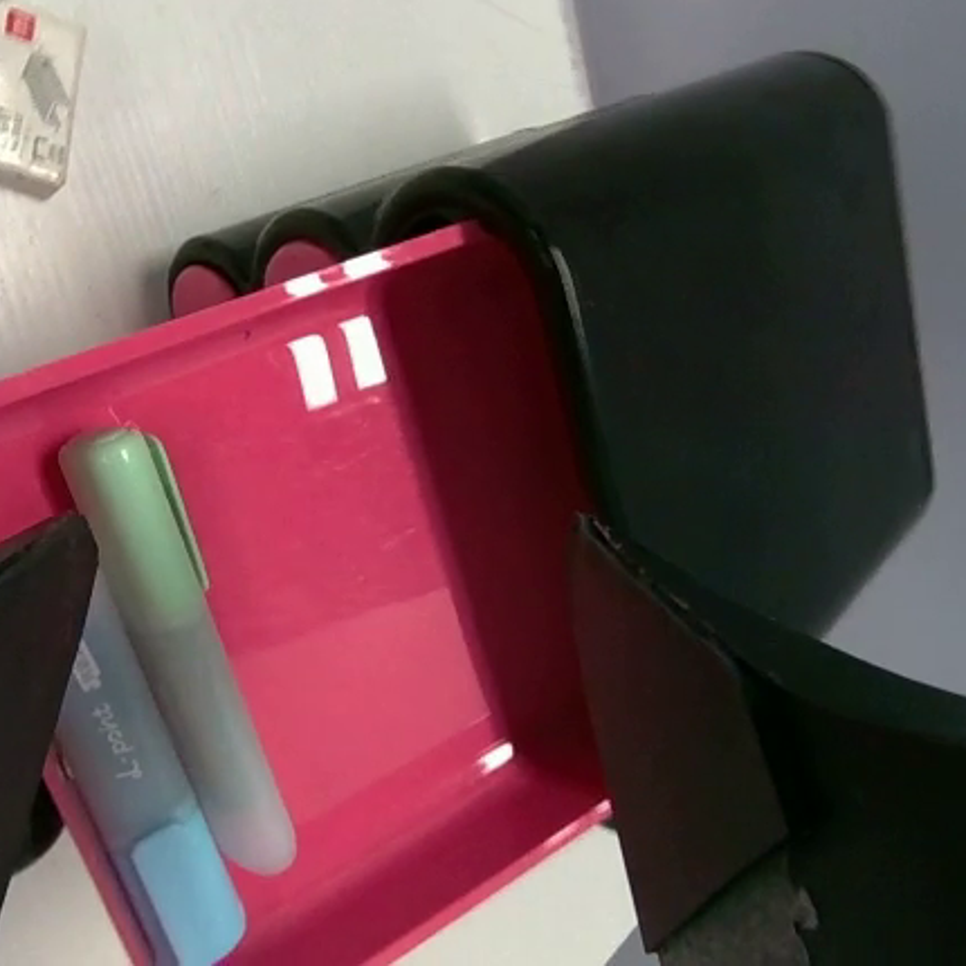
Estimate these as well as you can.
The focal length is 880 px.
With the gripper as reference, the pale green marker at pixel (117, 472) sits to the left.
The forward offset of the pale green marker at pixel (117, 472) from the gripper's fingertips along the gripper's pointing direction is 3 centimeters.
